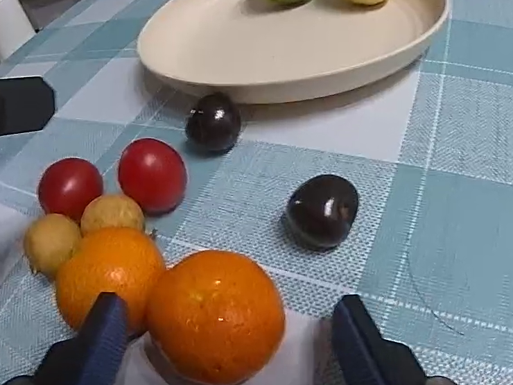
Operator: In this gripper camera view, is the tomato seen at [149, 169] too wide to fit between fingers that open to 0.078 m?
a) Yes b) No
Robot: b) No
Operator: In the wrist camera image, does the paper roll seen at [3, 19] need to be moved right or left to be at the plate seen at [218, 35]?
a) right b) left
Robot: a) right
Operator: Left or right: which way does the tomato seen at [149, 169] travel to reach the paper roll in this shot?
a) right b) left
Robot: b) left
